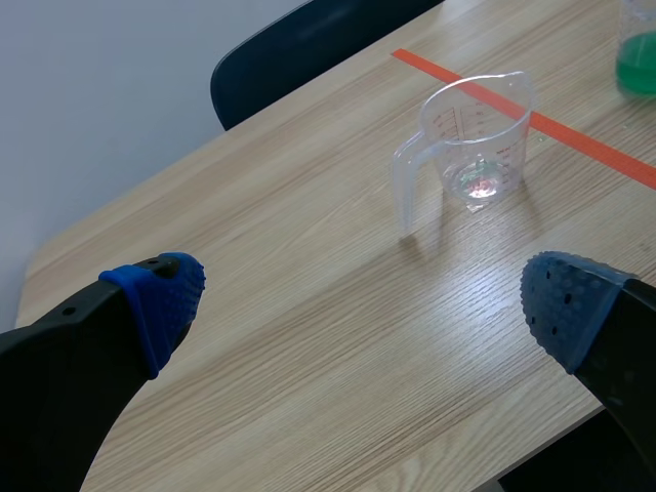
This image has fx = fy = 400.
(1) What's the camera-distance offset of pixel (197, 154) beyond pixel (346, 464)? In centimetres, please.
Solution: Approximately 35.9 centimeters
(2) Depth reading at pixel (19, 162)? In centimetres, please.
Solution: Approximately 60.8 centimeters
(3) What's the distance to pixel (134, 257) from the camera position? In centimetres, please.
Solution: Approximately 52.3 centimeters
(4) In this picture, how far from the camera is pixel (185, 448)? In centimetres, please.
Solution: Approximately 32.9 centimeters
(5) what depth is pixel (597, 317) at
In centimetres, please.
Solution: Approximately 8.3 centimeters
